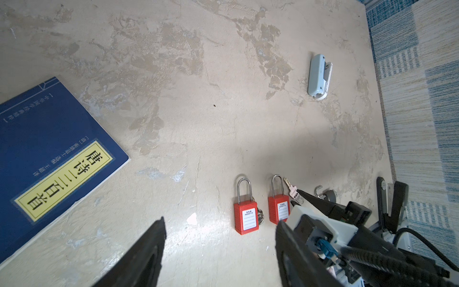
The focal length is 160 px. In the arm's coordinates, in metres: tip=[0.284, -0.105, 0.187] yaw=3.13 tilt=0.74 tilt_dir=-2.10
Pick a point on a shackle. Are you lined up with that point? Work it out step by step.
Shackle: at (243, 178)
Where the gripper would land, going straight down: (172, 191)
Gap right in the picture ≈ 0.128 m
Gap up in the picture ≈ 0.013 m
Picture right, in the arm's axes = (cos(yaw), sin(yaw)) = (cos(3.13), sin(3.13)) = (-1.000, 0.012)
Picture up, in the arm's axes = (-sin(yaw), cos(yaw)) = (-0.012, -1.000)
Move = gap right * picture right + gap up * picture up = 0.128 * (-1.000, 0.012) + 0.013 * (-0.012, -1.000) = (-0.128, -0.011) m
New position = tip + move = (0.284, -0.105) + (-0.128, -0.011) = (0.156, -0.116) m
Length of the move = sqrt((-0.128)^2 + (-0.011)^2) = 0.128 m
Lined up (within 0.02 m)? 0.128 >= 0.02, so no
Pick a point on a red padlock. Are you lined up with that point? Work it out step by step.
Red padlock: at (246, 208)
Where the gripper would land, going straight down: (172, 191)
Gap right in the picture ≈ 0.123 m
Gap up in the picture ≈ -0.033 m
Picture right, in the arm's axes = (cos(yaw), sin(yaw)) = (cos(3.13), sin(3.13)) = (-1.000, 0.012)
Picture up, in the arm's axes = (-sin(yaw), cos(yaw)) = (-0.012, -1.000)
Move = gap right * picture right + gap up * picture up = 0.123 * (-1.000, 0.012) + (-0.033) * (-0.012, -1.000) = (-0.123, 0.034) m
New position = tip + move = (0.284, -0.105) + (-0.123, 0.034) = (0.161, -0.071) m
Length of the move = sqrt((-0.123)^2 + 0.034^2) = 0.128 m
Lined up (within 0.02 m)? 0.128 >= 0.02, so no
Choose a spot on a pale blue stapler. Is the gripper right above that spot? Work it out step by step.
Pale blue stapler: at (321, 68)
Where the gripper would land, going straight down: (172, 191)
Gap right in the picture ≈ 0.340 m
Gap up in the picture ≈ 0.259 m
Picture right, in the arm's axes = (cos(yaw), sin(yaw)) = (cos(3.13), sin(3.13)) = (-1.000, 0.012)
Picture up, in the arm's axes = (-sin(yaw), cos(yaw)) = (-0.012, -1.000)
Move = gap right * picture right + gap up * picture up = 0.340 * (-1.000, 0.012) + 0.259 * (-0.012, -1.000) = (-0.343, -0.255) m
New position = tip + move = (0.284, -0.105) + (-0.343, -0.255) = (-0.059, -0.360) m
Length of the move = sqrt((-0.343)^2 + (-0.255)^2) = 0.427 m
Lined up (within 0.02 m)? 0.427 >= 0.02, so no
